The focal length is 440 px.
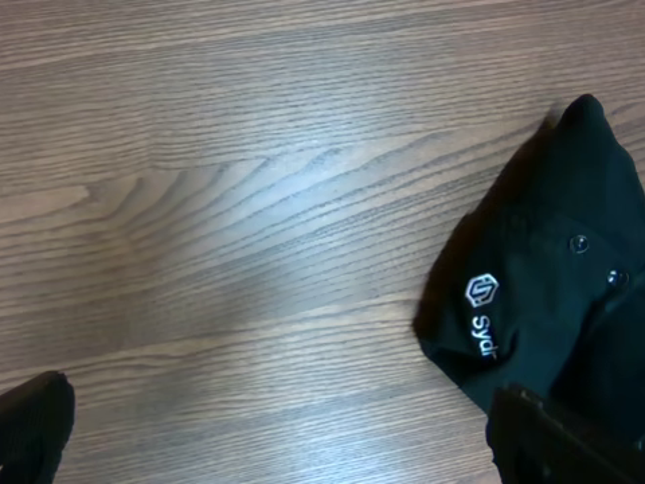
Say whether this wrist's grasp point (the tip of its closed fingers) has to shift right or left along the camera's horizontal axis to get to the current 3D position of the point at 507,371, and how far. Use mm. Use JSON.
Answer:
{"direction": "right", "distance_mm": 136}

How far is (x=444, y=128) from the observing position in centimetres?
35.2

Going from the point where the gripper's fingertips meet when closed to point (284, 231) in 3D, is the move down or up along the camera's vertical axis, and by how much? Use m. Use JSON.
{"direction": "up", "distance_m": 0.042}

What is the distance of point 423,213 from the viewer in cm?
35.1

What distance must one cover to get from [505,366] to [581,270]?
8.4 cm

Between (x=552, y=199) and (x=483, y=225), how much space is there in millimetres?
52

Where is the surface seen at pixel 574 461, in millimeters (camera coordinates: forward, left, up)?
(73, -40, -35)

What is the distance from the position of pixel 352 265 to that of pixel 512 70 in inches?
7.99

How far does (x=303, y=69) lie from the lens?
326 mm

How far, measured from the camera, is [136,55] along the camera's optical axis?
0.982 ft

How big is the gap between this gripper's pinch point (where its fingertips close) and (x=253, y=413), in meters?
0.257

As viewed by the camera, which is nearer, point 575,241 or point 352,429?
point 575,241

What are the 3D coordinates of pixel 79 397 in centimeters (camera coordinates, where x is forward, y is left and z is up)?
(30.1, 17.6, -11.3)

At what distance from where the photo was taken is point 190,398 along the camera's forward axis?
318mm

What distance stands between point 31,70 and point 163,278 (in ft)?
0.563

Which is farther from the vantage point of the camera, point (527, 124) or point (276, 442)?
point (527, 124)

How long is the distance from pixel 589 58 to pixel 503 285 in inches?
8.41

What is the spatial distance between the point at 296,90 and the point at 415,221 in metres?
0.136

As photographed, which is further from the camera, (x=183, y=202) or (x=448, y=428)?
(x=448, y=428)

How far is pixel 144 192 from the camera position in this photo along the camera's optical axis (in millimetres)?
305

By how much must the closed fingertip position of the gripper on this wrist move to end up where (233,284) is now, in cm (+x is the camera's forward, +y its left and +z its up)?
(22.7, 5.8, 0.2)

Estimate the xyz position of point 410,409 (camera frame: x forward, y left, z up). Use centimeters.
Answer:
(35.7, -7.0, -13.4)

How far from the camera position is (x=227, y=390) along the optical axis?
0.324 metres

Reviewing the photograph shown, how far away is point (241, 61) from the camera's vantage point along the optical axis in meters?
0.316

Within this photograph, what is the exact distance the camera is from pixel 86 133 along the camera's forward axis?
0.965ft
